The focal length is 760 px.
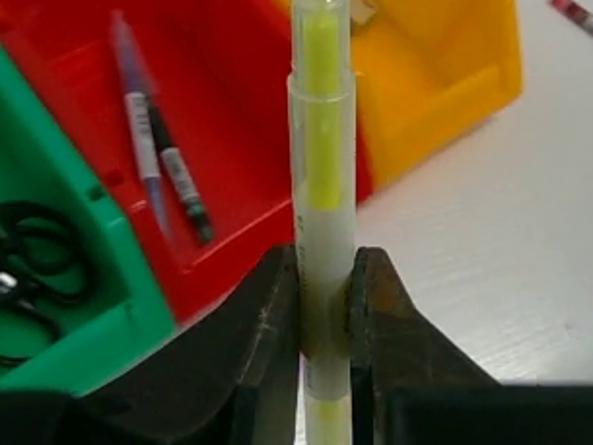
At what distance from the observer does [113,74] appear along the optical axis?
408 millimetres

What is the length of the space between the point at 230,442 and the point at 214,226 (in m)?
0.32

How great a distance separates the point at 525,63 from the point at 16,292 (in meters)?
0.33

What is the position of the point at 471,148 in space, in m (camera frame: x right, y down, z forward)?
(0.103, -0.044, 0.441)

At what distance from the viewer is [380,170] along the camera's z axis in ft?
1.24

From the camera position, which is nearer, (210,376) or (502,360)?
(210,376)

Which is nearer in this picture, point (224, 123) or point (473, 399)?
point (473, 399)

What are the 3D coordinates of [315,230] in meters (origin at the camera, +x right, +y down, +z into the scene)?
(0.003, 0.001, 0.123)

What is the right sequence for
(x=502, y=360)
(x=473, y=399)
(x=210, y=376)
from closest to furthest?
(x=473, y=399) → (x=210, y=376) → (x=502, y=360)

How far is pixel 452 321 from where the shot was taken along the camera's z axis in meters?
0.39

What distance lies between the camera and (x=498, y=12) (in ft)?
1.29

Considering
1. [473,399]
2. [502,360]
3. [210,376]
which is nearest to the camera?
[473,399]

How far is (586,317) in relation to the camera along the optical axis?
1.339 feet

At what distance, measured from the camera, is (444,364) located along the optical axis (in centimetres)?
8.8

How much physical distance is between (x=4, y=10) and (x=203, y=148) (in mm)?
118

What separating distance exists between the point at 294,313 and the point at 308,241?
0.01m

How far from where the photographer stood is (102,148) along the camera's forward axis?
30.8 cm

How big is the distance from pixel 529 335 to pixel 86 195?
0.24 meters

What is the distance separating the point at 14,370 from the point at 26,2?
0.17m

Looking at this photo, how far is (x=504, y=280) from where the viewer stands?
0.41 m

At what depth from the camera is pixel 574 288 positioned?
414 millimetres

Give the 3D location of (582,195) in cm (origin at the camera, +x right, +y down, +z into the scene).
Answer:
(17.0, -1.6, 44.0)
